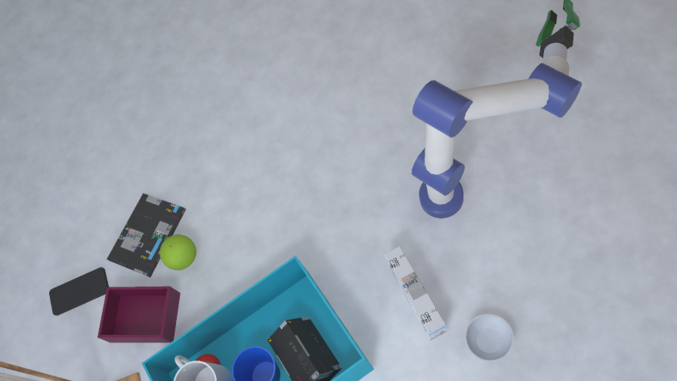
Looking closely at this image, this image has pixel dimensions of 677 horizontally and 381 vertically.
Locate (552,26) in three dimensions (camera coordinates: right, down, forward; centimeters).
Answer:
(46.0, -35.3, 140.8)

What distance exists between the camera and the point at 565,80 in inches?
47.31

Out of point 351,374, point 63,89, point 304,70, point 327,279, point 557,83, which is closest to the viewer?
point 557,83

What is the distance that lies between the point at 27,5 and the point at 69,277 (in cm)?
93.0

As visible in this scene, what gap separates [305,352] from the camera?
1.298 meters

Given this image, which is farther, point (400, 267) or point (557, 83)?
point (400, 267)

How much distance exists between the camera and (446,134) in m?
1.174

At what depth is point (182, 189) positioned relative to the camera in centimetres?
162.9

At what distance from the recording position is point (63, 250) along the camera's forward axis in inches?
63.85

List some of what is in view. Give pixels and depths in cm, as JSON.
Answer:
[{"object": "bowl", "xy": [489, 337], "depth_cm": 133.7}, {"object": "mug", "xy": [200, 371], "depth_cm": 135.9}, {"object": "box", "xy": [304, 351], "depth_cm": 130.0}]

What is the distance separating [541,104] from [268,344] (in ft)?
2.460

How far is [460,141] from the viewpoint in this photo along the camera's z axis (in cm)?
153.6

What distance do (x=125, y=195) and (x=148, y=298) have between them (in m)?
0.290

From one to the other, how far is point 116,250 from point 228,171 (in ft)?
1.073

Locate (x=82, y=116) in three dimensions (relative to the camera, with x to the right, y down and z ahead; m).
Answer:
(-0.696, -0.200, 1.785)

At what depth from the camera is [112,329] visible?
149.9 cm

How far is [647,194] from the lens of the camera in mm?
1400
